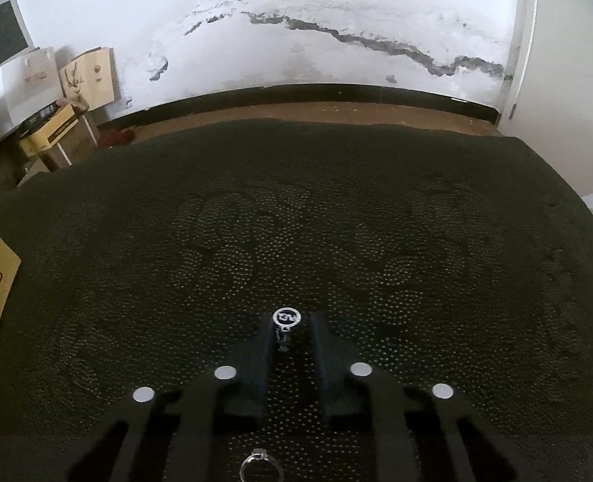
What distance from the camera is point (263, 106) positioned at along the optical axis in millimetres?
1276

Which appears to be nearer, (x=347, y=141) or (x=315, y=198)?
(x=315, y=198)

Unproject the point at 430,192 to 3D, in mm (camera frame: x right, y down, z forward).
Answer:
(102, -38, 182)

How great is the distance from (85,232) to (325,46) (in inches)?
52.13

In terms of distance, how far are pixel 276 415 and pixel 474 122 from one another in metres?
1.76

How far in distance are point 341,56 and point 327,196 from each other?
4.218 feet

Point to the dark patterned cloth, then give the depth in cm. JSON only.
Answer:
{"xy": [331, 234], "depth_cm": 16.0}

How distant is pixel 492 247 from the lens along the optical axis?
14.9 centimetres

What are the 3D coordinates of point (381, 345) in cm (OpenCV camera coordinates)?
(4.2, 5.0, 11.7)

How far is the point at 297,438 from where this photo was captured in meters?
0.09

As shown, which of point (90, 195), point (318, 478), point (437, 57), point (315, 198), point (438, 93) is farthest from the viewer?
point (438, 93)

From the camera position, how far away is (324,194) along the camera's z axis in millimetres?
181

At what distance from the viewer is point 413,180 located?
191 mm

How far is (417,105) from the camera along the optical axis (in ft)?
4.09

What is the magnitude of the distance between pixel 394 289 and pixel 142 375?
0.469 feet

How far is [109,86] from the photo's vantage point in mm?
972

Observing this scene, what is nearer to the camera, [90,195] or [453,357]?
[453,357]

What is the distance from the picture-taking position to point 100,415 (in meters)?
0.09

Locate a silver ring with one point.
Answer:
(262, 470)

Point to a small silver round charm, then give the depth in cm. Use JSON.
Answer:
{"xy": [286, 317], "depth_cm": 12.5}
